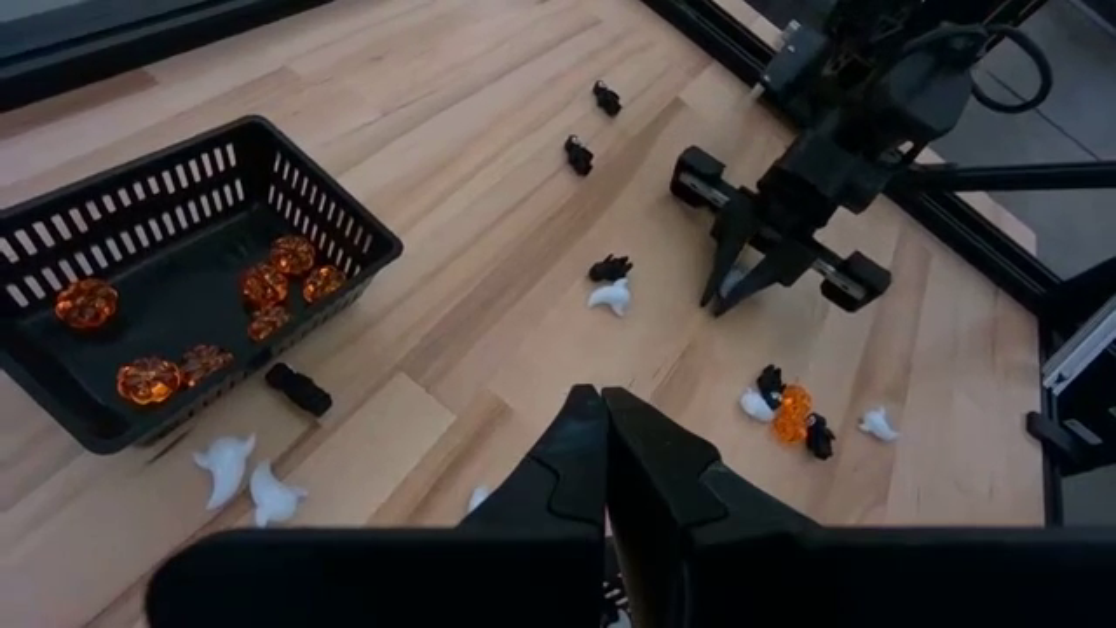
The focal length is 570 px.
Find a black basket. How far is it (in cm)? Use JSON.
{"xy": [161, 227], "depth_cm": 28.8}
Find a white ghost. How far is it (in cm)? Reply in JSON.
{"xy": [222, 461], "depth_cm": 25.5}
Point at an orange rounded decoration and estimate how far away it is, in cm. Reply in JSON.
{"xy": [82, 302], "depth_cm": 26.3}
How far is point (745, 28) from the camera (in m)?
0.67
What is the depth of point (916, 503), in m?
0.42
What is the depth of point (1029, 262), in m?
0.65
